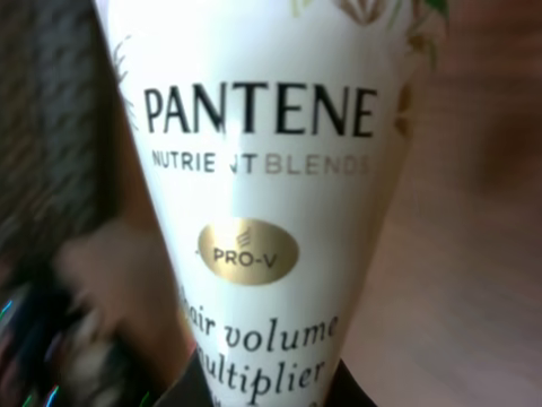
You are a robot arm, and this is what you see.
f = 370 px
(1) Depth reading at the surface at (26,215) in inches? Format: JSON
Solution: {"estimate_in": 16.6}
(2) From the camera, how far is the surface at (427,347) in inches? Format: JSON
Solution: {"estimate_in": 8.8}
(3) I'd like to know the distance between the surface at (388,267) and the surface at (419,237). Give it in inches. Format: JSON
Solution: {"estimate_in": 1.2}
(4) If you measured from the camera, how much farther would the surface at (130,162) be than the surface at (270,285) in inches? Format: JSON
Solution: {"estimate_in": 17.2}
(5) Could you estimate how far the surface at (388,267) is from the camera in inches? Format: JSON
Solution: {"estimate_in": 9.3}
